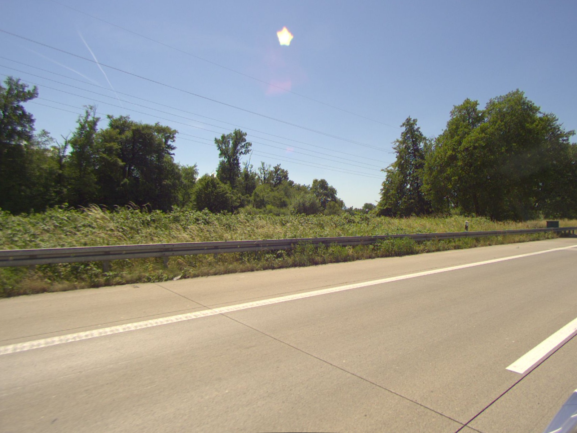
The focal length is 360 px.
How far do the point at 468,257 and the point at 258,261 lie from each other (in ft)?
24.5

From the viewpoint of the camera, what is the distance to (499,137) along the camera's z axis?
32.3 m

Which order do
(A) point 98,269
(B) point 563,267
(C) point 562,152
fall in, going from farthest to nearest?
(C) point 562,152 → (B) point 563,267 → (A) point 98,269

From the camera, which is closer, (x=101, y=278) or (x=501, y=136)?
(x=101, y=278)

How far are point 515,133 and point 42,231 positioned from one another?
3946 cm

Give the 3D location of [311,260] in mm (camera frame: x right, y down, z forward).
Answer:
(731, 1300, 11076)

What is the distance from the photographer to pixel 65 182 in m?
73.1

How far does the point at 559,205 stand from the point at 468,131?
94.2 feet

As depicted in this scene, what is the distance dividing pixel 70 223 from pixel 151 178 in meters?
74.7

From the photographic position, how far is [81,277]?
749 centimetres

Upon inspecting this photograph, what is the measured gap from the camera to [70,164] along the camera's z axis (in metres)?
76.5

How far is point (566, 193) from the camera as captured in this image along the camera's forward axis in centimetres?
5324

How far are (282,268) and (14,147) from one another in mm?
83644

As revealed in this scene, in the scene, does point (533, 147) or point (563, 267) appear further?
point (533, 147)

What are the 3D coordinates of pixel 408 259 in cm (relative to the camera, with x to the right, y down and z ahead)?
(404, 138, 1194)

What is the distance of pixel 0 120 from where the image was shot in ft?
232

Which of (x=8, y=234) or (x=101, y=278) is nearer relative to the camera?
(x=101, y=278)

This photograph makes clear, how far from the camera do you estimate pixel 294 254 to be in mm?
10514

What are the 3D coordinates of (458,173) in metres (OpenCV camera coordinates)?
(16.19, -3.89, 33.46)

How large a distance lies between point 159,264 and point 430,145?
43.3 m

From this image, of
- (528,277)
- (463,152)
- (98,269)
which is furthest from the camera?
(463,152)

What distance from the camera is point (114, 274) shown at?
7814 mm

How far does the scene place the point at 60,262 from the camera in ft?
25.7
